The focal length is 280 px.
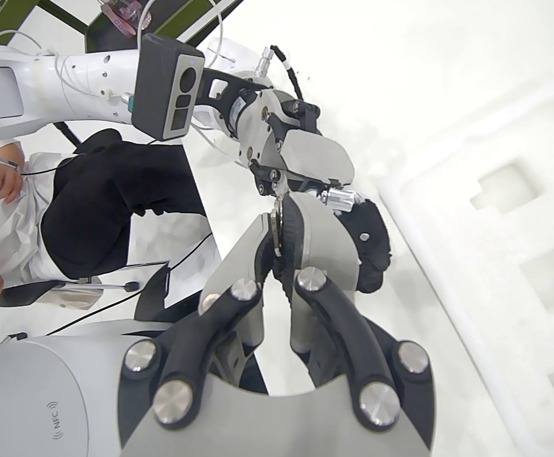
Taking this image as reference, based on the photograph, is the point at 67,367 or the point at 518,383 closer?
the point at 518,383

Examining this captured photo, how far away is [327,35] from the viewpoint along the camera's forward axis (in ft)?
1.246

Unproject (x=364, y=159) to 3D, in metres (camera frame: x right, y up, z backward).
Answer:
(0.108, 0.087, -0.344)

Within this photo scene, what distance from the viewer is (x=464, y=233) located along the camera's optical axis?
256 millimetres

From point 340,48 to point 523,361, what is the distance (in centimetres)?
42.2

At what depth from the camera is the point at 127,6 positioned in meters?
0.885

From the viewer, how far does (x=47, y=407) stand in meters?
0.279

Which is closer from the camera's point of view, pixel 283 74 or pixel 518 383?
pixel 518 383

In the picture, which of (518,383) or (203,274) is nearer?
(518,383)

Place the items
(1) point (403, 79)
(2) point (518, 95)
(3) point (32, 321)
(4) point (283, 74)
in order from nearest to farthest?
(2) point (518, 95) < (1) point (403, 79) < (4) point (283, 74) < (3) point (32, 321)

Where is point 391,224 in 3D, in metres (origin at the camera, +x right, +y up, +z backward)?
(0.134, 0.002, -0.325)

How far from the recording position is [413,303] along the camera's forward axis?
1.010 feet

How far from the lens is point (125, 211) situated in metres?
0.667

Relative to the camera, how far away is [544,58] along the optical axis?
253 millimetres

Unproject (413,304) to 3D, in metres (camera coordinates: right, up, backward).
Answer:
(0.154, -0.090, -0.308)

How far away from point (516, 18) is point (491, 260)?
0.915 feet

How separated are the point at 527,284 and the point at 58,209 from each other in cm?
84.3

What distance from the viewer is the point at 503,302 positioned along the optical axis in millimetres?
238

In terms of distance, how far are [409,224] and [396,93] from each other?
0.175 metres

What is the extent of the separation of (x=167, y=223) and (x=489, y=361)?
1.356m

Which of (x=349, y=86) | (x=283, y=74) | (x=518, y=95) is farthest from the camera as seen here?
(x=283, y=74)

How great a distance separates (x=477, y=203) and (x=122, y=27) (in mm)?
1200

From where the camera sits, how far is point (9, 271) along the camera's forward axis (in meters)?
0.669
